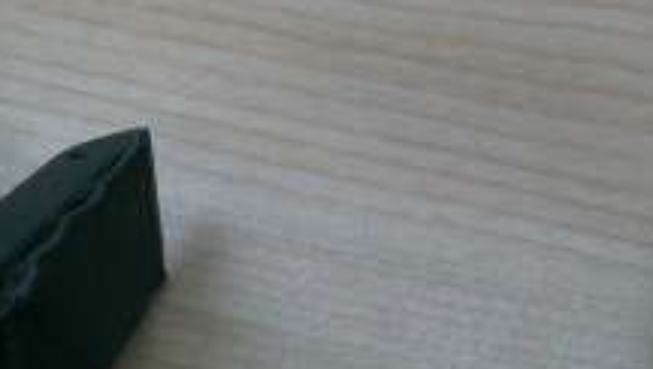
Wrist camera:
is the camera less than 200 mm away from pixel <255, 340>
yes
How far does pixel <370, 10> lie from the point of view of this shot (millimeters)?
approx. 118 mm
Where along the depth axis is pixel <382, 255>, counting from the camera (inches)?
approx. 3.9 in
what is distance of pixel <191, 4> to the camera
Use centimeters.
approx. 12.3 cm
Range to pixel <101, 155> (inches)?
approx. 3.1 in
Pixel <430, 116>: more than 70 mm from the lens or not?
yes
